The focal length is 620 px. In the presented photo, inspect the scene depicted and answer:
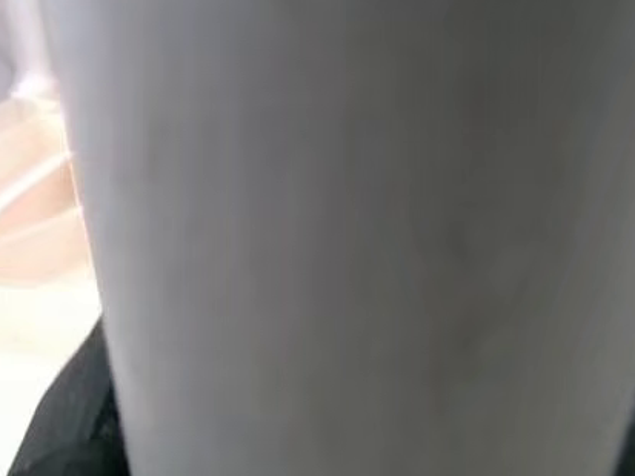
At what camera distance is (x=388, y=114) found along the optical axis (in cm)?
4.4

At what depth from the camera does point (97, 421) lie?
64mm

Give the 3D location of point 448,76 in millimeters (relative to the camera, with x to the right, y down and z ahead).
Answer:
(9, -11, 43)

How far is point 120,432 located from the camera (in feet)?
0.215

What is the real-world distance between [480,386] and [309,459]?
0.017m

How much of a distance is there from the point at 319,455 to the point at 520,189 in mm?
30

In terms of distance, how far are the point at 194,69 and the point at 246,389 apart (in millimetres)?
29

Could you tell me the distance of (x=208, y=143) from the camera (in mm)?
47

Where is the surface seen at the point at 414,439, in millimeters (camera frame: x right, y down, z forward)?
(8, 18, 58)

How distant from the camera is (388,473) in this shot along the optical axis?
6.0 centimetres

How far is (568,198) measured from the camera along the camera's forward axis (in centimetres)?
5.0

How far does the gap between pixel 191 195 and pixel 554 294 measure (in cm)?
3.1

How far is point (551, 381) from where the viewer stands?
0.190ft

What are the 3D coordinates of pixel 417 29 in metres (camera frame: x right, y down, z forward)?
(0.007, -0.014, 0.042)

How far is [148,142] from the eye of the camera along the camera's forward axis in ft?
0.161

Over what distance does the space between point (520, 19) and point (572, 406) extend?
36mm

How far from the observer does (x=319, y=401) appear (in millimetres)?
56
